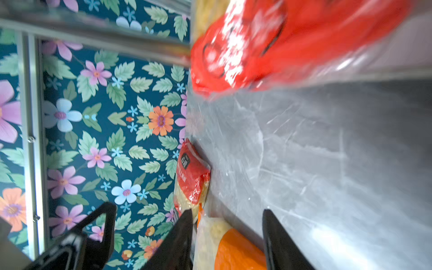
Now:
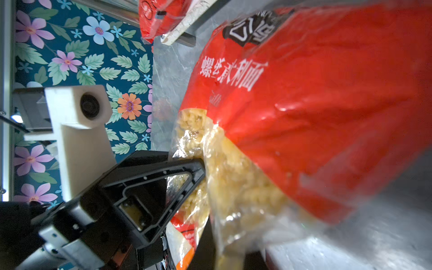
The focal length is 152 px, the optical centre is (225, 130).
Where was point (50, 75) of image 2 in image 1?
[79, 90]
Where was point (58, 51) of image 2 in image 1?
[86, 62]
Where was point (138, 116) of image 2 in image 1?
[169, 131]
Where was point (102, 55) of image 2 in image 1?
[132, 64]
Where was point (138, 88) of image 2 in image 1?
[170, 100]
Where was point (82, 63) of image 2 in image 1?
[111, 75]
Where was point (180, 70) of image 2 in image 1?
[233, 106]
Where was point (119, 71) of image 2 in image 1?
[151, 81]
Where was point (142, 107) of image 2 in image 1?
[174, 121]
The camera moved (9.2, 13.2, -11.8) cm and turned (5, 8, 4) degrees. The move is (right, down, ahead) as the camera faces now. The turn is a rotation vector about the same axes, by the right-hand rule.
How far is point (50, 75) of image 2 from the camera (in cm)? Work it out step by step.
In image 1: (79, 90)
Lens distortion: small
Without the rotation = (79, 90) rotated by (-5, -8, -4) degrees = (32, 111)
Shift in y = 111 - 75 = 36 px
Pixels from centre = 111 - 130 = -19 px
Depth = (focal length × move down - pixels from centre × move ahead) / shift = (152 × 13.2 - (-19) × (-11.8)) / 36 = (2006.4 - 224.2) / 36 = 1782.2 / 36 = 49.5 cm
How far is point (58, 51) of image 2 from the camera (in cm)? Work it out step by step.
In image 1: (86, 62)
Lens distortion: small, but non-square pixels can throw off triangulation
Estimated depth ≈ 51.1 cm
